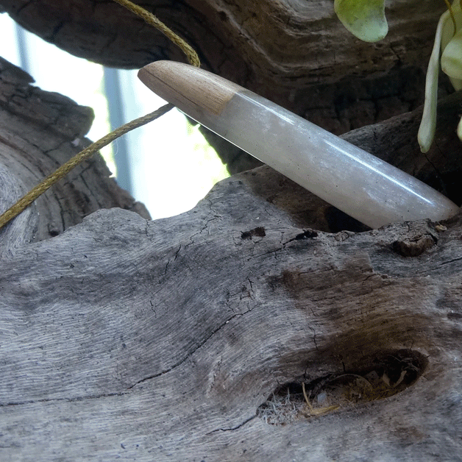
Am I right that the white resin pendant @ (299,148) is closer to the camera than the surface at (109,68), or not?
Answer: yes
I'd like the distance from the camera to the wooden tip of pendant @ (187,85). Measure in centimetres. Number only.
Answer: 14.0
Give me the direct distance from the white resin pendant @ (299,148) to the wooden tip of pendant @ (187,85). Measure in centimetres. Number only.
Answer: 2.3
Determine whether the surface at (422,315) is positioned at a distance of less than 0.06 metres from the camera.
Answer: no
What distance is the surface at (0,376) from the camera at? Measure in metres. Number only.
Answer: 0.114
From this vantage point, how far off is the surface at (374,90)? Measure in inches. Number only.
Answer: 6.6
